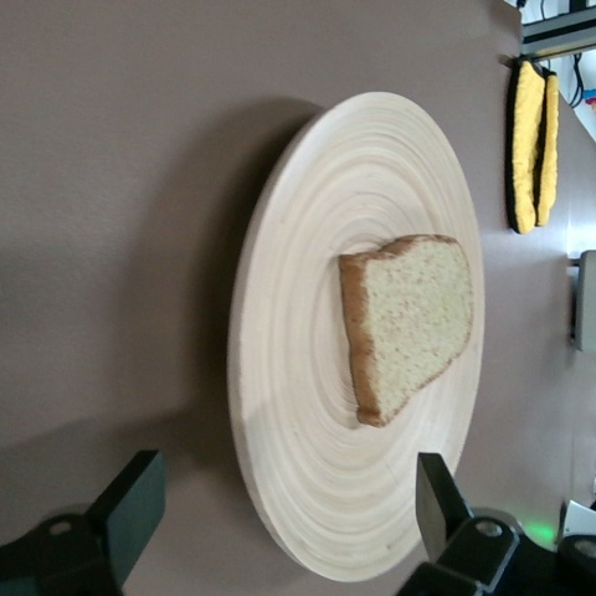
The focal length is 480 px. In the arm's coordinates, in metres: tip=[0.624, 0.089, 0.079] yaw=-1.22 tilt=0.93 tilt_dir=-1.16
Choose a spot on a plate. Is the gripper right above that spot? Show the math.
Plate: at (278, 371)
Spot straight below the gripper: (144, 440)
Gap right in the image ≈ 0.064 m
Gap up in the image ≈ 0.023 m
Image right, in the arm's axes = (cos(yaw), sin(yaw)) = (cos(-1.22), sin(-1.22)) = (0.344, -0.939)
Image up, in the arm's axes = (-sin(yaw), cos(yaw)) = (0.939, 0.344)
Move = gap right × image right + gap up × image up = 0.064 × (0.344, -0.939) + 0.023 × (0.939, 0.344) = (0.044, -0.052) m
Goal = tip + move = (0.624, 0.089) + (0.044, -0.052) = (0.668, 0.037) m
Distance to move = √(0.044² + (-0.052)²) = 0.068 m
Lined up (within 0.02 m)? 0.068 ≥ 0.02, so no
